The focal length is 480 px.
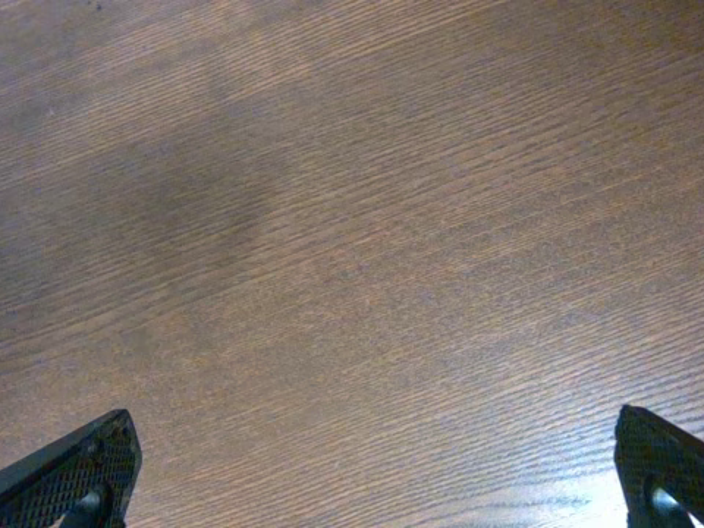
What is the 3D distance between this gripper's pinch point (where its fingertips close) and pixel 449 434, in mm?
168

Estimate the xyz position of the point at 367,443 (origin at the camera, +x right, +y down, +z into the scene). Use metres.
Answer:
(0.008, 0.094, 0.249)

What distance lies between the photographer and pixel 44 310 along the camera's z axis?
10.72 inches

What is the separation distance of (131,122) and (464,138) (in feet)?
0.647

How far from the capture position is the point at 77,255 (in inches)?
10.86

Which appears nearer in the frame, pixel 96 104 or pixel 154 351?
pixel 154 351

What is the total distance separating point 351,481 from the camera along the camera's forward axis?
0.808ft

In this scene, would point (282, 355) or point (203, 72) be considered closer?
point (282, 355)

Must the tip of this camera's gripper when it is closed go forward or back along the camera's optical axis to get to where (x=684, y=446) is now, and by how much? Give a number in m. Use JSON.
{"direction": "back", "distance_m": 0.023}

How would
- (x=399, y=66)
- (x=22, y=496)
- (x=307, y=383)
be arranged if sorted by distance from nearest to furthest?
1. (x=22, y=496)
2. (x=307, y=383)
3. (x=399, y=66)

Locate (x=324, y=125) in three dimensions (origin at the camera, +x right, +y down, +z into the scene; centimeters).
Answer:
(-1.6, -8.1, 27.8)

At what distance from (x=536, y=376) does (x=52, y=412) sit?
0.262m

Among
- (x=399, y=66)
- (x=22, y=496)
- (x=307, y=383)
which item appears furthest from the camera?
(x=399, y=66)

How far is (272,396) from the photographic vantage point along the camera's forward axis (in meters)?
0.256

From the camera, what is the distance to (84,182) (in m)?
0.283

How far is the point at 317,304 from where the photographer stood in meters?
0.262

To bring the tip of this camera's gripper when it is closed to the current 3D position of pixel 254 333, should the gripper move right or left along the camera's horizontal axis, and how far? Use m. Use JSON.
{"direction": "left", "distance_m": 0.056}

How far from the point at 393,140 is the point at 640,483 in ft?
0.734

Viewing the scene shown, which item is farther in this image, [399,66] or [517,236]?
[399,66]

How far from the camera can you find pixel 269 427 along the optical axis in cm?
25.3

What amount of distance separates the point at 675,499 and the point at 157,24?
0.337 metres

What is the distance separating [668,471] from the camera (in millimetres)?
72

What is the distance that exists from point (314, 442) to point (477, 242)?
5.44 inches

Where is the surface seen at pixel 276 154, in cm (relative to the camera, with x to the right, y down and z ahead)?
(-4.3, -6.3, 27.7)

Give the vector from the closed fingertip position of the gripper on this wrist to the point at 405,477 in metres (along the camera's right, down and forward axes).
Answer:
(0.025, 0.076, 0.150)

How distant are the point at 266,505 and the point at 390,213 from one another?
6.63 inches

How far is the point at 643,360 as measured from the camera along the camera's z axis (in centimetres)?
24.5
